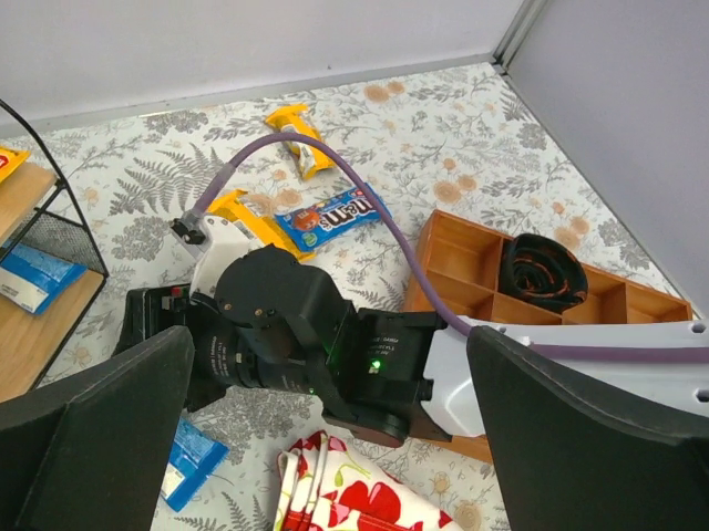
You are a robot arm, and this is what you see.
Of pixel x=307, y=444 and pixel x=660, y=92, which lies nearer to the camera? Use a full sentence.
Comparing pixel x=307, y=444 with pixel x=660, y=92, the nearer to the camera is pixel x=307, y=444.
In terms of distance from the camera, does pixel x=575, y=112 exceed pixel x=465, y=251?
Yes.
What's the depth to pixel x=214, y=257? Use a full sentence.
In this image, the depth of pixel x=214, y=257 is roughly 365 millimeters.
